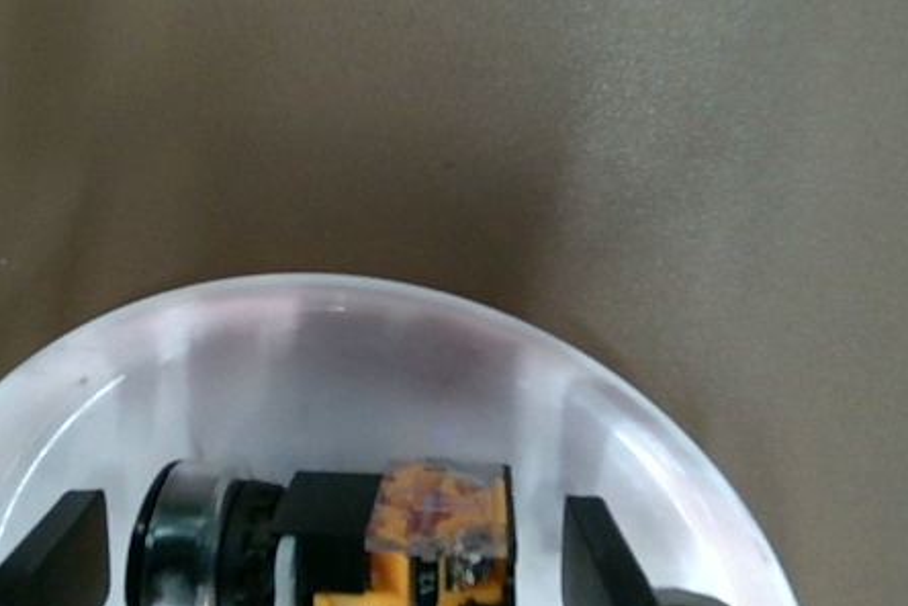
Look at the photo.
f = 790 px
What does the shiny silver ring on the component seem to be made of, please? Polished metal
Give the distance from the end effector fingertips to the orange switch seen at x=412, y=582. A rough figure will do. The gap between the jaw tips and the orange switch seen at x=412, y=582 is about 4 cm.
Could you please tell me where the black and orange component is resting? The black and orange component is in the white round dish.
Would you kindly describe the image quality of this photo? Somewhat soft and grainy
